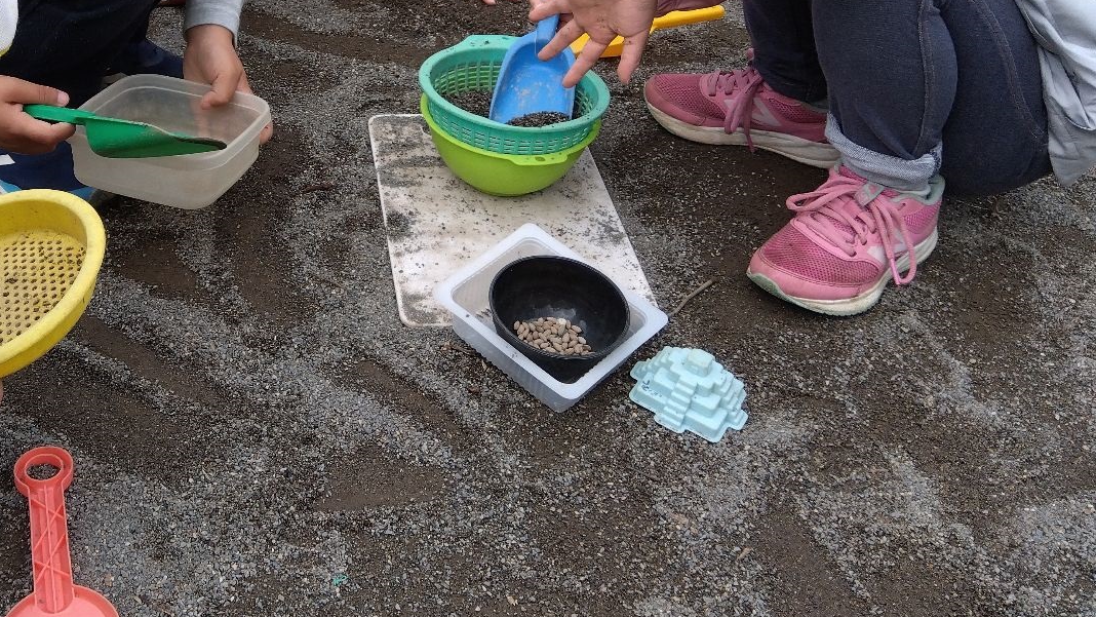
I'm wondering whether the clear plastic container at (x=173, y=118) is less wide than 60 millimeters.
no
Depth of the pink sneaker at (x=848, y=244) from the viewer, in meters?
Around 1.269 meters.
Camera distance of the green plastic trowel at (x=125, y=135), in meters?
Approximately 1.253 meters.
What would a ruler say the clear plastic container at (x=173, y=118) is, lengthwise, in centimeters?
About 15.7 centimeters.
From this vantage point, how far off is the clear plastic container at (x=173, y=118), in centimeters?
Roughly 140.6 centimeters.
